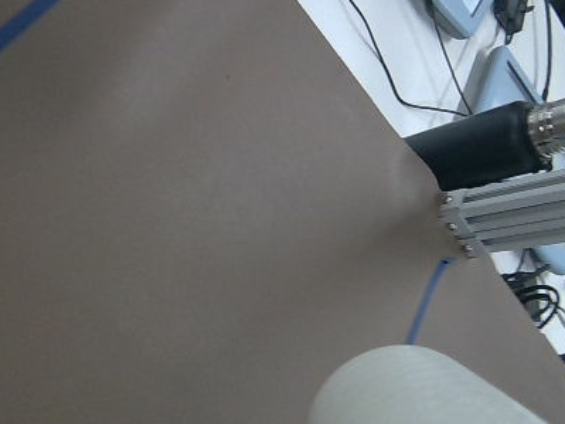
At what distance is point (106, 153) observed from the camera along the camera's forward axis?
0.40m

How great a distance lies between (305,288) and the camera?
498 millimetres

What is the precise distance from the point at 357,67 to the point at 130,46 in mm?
390

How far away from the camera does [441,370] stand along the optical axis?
235 mm

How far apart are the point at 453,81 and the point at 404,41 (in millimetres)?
107

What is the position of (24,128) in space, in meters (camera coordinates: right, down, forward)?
(-0.145, -0.047, 0.368)

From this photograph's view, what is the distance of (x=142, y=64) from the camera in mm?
430

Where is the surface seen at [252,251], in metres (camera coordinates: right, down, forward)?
(-0.021, 0.028, 0.468)

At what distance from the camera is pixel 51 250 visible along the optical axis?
1.201ft

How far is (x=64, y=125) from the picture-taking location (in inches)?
15.14

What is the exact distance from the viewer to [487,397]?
0.22 m

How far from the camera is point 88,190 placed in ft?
1.27

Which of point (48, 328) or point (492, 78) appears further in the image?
point (492, 78)

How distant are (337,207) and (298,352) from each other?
12.4 cm

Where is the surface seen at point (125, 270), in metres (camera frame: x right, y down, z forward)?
(-0.095, 0.035, 0.396)

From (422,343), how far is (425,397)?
384mm

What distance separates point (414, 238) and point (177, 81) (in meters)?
0.27

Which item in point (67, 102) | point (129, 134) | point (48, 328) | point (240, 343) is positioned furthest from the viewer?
point (240, 343)

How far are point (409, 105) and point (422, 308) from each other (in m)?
0.32

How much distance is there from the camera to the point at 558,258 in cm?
96.0

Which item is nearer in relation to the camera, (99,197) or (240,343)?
(99,197)

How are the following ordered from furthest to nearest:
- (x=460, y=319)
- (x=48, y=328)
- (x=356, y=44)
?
1. (x=356, y=44)
2. (x=460, y=319)
3. (x=48, y=328)

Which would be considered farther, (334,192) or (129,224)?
(334,192)
